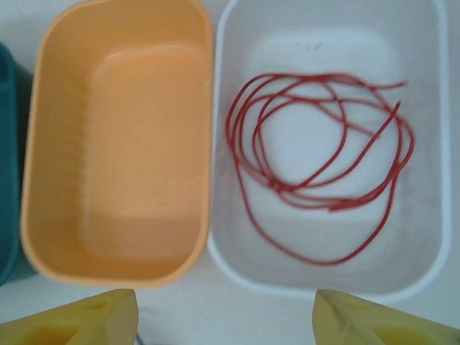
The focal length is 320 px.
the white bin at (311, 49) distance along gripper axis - 10.0 in
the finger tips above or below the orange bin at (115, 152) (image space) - below
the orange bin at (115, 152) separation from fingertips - 10.3 in
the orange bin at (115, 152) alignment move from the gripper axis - 4.4 in left and 1.4 in down
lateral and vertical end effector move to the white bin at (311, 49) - 3.2 in right and 2.4 in up
